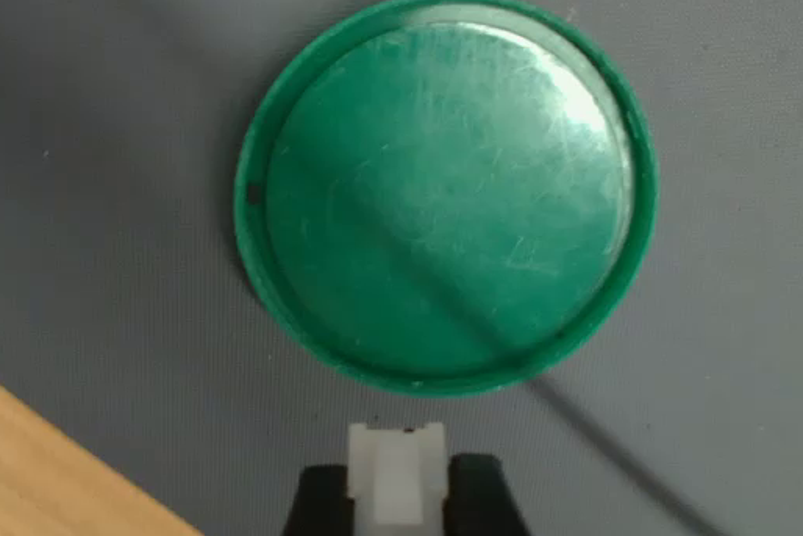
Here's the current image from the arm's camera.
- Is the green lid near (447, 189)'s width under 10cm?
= yes
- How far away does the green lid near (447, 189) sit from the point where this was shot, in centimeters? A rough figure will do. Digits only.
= 20
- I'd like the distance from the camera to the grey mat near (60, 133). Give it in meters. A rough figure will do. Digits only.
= 0.19
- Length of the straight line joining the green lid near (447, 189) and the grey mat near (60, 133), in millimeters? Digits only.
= 80
